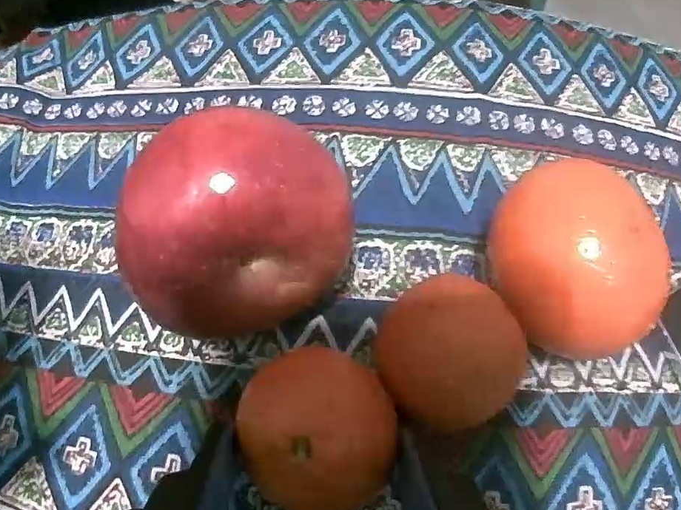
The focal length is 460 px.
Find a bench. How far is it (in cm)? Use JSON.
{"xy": [485, 67], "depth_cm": 18.6}
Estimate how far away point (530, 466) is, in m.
0.138
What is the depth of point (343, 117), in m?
0.190
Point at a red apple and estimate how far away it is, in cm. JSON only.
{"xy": [233, 219], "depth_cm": 11.1}
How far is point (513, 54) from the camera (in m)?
0.186
